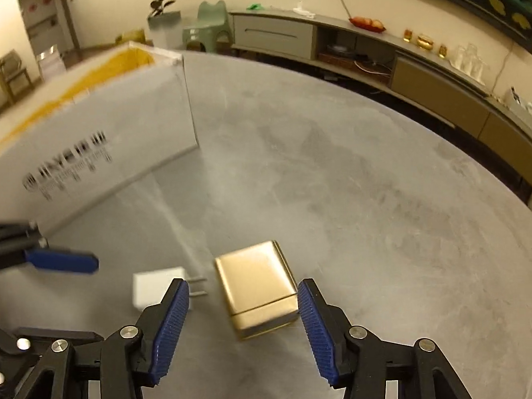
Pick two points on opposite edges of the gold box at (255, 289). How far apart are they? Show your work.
Physical size ≈ 4.5 cm
Edge pixels: (225, 299), (293, 278)
Size in pixels = √((293 − 225)² + (299 − 278)²) = 71 px
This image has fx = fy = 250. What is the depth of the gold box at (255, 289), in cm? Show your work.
Distance from the camera = focal length × physical size / size in pixels = 250 × 4.5 / 71 = 15.8 cm
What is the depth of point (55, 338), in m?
0.094
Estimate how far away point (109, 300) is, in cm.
19.4
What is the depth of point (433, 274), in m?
0.187
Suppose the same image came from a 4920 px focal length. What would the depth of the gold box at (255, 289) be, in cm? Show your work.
Distance from the camera = focal length × physical size / size in pixels = 4920 × 4.5 / 71 = 311.8 cm
